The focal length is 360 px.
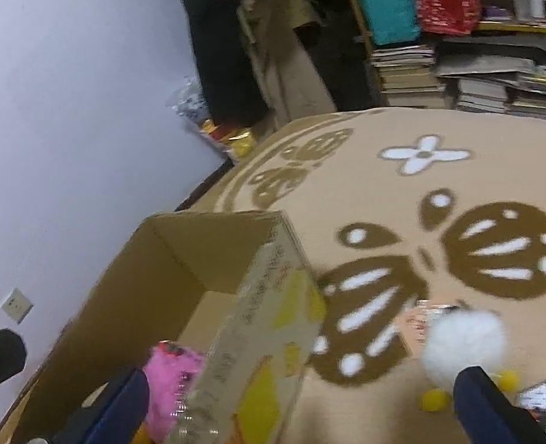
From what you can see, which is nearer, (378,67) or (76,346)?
(76,346)

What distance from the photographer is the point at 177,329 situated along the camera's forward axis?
1.097 ft

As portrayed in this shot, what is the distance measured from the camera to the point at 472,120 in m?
0.439

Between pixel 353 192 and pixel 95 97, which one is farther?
pixel 95 97

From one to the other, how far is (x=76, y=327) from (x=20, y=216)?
946 millimetres

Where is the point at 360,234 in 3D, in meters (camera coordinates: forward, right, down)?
(0.346, 0.085, 0.012)

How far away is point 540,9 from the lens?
69.3 cm

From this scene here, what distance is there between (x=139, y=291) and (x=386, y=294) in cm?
21.3

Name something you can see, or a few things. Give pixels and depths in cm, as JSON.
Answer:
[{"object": "white pompom toy", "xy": [463, 351], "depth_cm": 18.2}]

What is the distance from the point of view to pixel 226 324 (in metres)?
0.182

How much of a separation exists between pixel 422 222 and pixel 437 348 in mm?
160

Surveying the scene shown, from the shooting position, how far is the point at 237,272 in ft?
1.031

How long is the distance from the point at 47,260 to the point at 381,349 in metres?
1.120

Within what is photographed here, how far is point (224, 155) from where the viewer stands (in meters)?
1.456

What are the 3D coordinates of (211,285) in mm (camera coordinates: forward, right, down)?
(359, -63, 64)

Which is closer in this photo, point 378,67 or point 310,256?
point 310,256

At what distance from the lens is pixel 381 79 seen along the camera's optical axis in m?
1.066

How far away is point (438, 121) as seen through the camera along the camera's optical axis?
1.531ft
